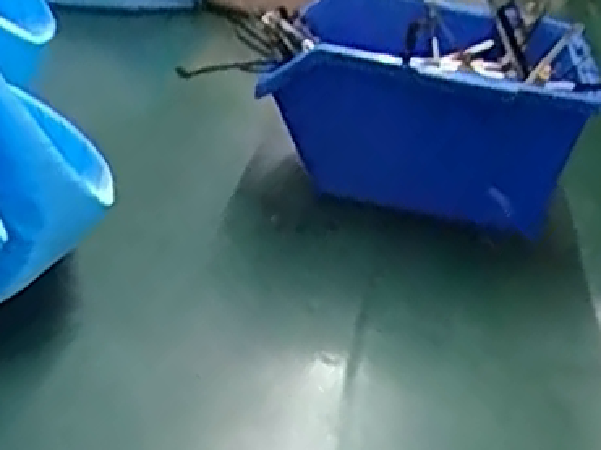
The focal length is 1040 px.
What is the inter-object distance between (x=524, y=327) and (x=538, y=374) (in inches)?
1.06

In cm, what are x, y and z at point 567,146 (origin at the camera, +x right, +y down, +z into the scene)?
(9.6, -2.8, 37.1)

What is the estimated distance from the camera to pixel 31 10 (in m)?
0.316

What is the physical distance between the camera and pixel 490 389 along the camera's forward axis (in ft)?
1.067

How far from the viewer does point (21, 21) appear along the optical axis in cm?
31.2

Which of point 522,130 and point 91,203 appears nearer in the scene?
point 91,203

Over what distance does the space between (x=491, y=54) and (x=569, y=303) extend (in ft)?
0.476

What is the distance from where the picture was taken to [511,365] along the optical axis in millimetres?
327

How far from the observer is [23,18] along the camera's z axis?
1.025 ft

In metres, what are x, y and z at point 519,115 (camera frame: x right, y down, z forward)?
(0.078, -0.039, 0.369)

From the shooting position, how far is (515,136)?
37.6 cm

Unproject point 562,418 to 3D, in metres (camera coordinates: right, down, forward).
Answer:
(0.077, 0.057, 0.302)

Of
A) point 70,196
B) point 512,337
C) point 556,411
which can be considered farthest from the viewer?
point 512,337

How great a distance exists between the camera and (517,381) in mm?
320

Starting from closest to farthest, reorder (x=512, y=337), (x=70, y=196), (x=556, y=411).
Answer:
1. (x=70, y=196)
2. (x=556, y=411)
3. (x=512, y=337)

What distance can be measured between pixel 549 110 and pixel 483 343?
86 mm

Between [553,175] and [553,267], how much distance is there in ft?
0.116

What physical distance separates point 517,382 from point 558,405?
0.057ft

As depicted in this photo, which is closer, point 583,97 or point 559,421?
point 559,421

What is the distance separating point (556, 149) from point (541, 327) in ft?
0.237

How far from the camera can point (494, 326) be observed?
34.9 cm

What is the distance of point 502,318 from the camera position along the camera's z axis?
35.3 centimetres

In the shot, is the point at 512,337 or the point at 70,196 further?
the point at 512,337
